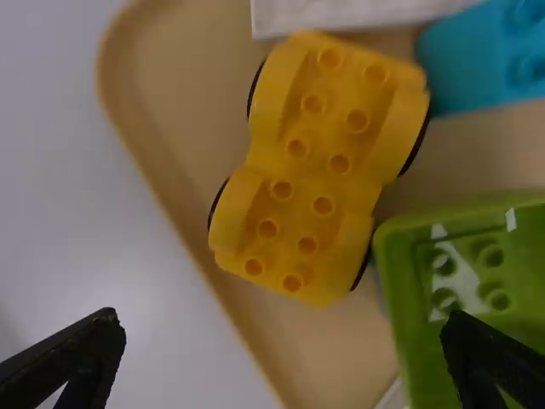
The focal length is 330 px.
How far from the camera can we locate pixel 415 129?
0.363 feet

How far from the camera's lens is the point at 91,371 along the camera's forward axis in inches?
3.25

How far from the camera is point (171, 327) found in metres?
0.168

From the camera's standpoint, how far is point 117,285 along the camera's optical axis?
170mm

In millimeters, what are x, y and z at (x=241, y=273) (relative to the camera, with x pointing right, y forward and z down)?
(-15, 128, 26)

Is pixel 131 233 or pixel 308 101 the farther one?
pixel 131 233

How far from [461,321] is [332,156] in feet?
0.211

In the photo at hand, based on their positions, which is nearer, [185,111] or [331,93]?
[331,93]

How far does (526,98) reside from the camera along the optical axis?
0.104 m

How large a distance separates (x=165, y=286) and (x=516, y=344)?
144 mm

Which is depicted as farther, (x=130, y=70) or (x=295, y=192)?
(x=130, y=70)

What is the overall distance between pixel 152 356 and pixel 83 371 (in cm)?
10.3

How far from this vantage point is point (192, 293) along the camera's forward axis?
0.164 m

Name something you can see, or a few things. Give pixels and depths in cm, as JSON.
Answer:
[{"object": "tan tray", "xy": [184, 93], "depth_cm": 14.8}]

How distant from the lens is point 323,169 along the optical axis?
0.398 feet

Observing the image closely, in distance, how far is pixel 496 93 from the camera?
105 mm

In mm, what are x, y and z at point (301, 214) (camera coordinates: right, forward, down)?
(8, 124, 2)

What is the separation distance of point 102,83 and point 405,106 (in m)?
0.126
